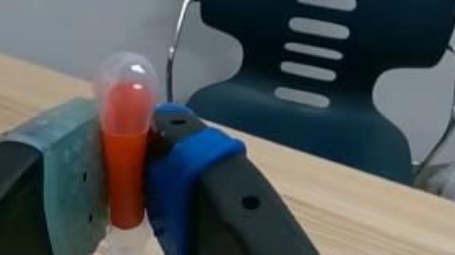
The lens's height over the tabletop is 34.9 centimeters.
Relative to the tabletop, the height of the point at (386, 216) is 0.0 centimeters.
